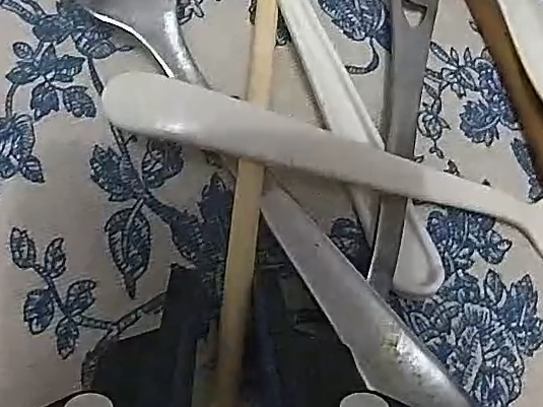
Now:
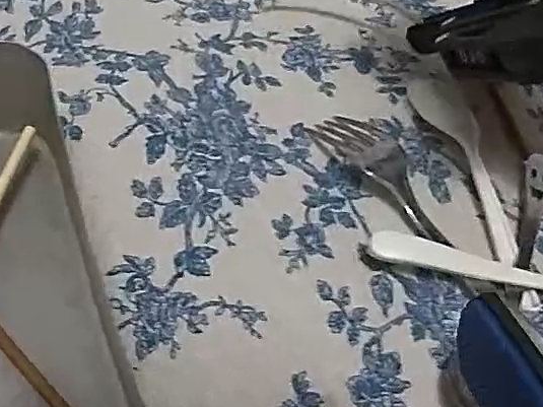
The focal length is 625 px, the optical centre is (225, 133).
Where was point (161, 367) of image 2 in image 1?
out of view
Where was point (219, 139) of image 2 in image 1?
out of view
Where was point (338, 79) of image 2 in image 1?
out of view
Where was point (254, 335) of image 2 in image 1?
out of view
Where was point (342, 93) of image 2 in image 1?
out of view
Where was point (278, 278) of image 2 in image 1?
out of view
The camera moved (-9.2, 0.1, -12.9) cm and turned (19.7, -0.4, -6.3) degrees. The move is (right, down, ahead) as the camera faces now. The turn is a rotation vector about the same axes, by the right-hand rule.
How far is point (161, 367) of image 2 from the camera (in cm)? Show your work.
Match in image 1: out of view, so can't triangulate
Estimated depth ≈ 22.1 cm
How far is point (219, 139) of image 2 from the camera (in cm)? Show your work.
Match in image 1: out of view, so can't triangulate
Estimated depth ≈ 30.3 cm
